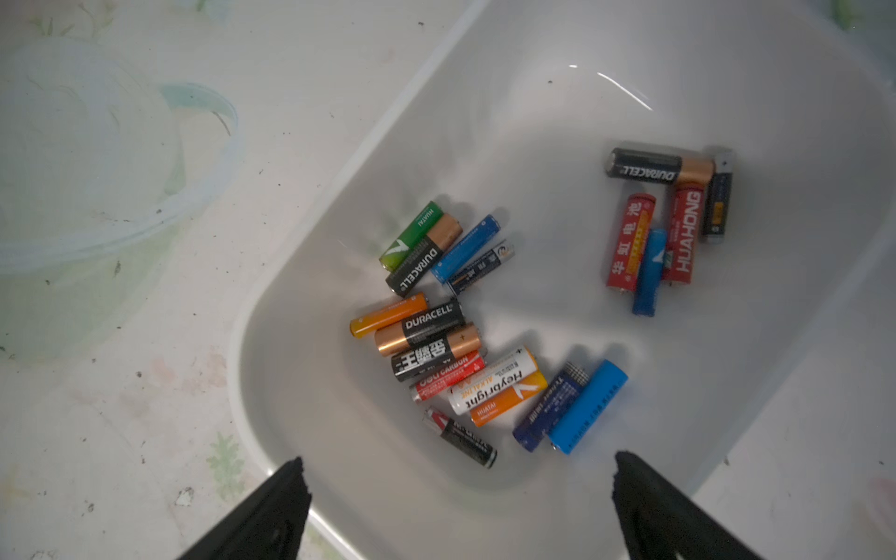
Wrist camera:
how far do the fingers have to go forward to get to the red battery seen at (642,203)
Report lengths in cm.

10.8 centimetres.

Estimate the left/right move needed to align the gripper with the slim dark battery seen at (720,185). Report lengths in cm.

14.4 centimetres to the right.

How far forward is the slim dark battery seen at (720,185), measured from the fingertips along where the gripper points (cm)?

11.2 centimetres.

